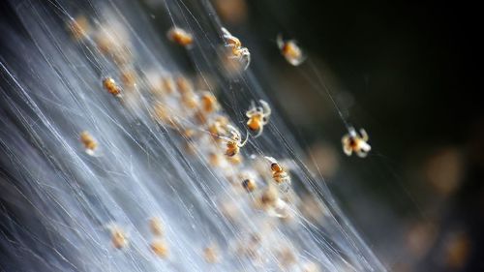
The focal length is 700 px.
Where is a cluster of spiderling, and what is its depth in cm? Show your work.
Position in the image: (211, 136)
Opposite edges: (83, 16), (316, 269)
Apparent size = sqrt((316 - 83)^2 + (269 - 16)^2) = 344 px
Actual size: about 2.1 cm
Distance = focal length * actual size / apparent size = 700 * 2.1 / 344 = 4.3 cm
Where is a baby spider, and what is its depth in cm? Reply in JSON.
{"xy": [236, 48], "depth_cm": 4.3}
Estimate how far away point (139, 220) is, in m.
0.044
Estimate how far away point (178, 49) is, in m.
0.045
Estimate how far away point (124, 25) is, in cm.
4.3
